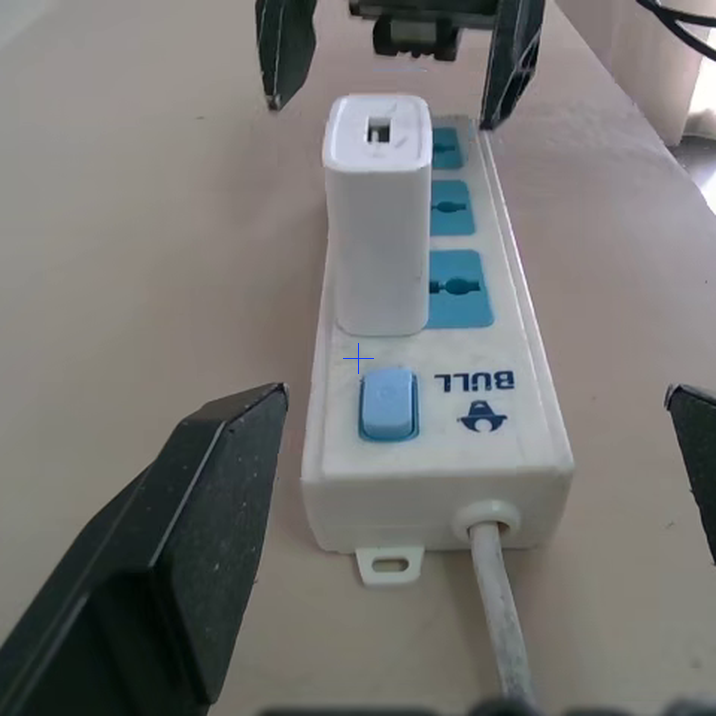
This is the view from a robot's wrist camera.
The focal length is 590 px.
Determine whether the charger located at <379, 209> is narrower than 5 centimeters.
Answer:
yes
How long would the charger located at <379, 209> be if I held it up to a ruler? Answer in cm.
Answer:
about 5.7 centimeters
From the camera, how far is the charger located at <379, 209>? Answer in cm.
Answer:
about 12.3 centimeters
